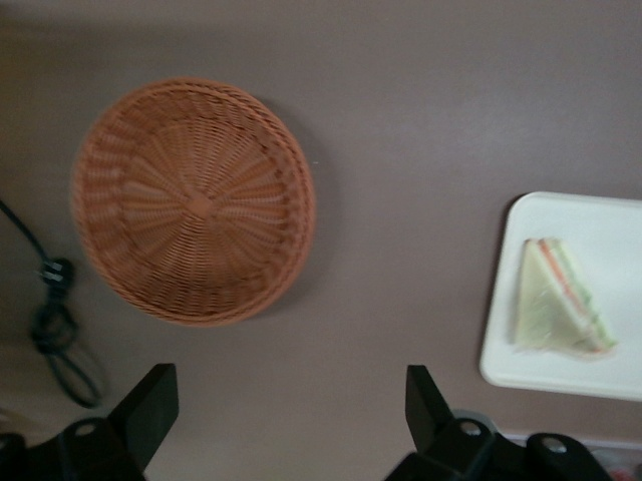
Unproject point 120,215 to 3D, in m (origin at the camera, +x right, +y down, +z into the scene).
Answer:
(-0.263, -0.039, 0.502)

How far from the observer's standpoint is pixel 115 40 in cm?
47.6

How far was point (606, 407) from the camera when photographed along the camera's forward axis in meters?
0.541

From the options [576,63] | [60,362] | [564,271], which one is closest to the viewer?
[576,63]

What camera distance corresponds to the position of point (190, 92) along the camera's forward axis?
1.437 feet

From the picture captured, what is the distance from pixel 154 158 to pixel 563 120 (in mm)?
508

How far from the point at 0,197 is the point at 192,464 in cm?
46.7

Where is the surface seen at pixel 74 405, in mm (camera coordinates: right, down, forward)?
(-371, 238, 576)

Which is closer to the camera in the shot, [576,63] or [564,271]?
[576,63]

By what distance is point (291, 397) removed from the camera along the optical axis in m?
0.559

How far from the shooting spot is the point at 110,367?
56.2 cm

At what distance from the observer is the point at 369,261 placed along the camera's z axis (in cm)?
51.5

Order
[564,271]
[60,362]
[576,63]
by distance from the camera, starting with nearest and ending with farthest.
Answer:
[576,63]
[564,271]
[60,362]

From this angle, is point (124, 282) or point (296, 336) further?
point (296, 336)

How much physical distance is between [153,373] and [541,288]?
1.665 feet

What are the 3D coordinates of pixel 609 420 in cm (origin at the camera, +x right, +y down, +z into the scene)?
(40.1, 24.6, 54.5)

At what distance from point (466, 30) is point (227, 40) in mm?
287

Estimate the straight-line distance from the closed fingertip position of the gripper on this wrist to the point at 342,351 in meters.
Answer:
0.392

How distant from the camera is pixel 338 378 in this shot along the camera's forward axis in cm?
55.0

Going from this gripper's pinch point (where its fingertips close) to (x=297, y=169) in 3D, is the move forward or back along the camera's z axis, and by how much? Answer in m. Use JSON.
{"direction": "forward", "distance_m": 0.283}

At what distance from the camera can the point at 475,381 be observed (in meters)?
0.542

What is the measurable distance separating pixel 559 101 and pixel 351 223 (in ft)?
0.956

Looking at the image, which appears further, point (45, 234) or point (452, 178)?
point (45, 234)

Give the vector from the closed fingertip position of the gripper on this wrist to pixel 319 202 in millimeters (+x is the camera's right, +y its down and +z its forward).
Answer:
(7, -108, 339)

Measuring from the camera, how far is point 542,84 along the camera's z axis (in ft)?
1.527

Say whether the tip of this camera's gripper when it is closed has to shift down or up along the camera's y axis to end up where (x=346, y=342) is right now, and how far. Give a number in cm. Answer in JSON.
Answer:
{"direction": "down", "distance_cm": 8.1}

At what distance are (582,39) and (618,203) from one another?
0.667 feet
